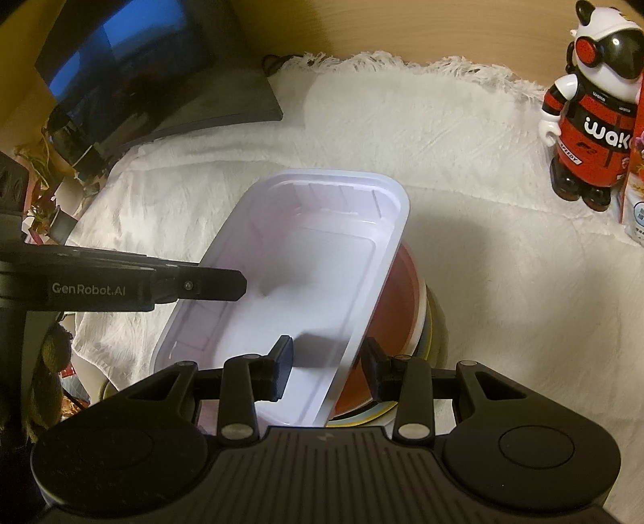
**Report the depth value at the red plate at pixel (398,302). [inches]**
6.7

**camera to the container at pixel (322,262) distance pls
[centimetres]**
17.3

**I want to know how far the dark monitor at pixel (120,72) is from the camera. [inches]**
13.8

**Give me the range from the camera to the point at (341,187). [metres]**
0.160

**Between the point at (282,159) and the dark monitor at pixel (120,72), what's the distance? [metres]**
0.364

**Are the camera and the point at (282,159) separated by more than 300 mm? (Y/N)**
Y

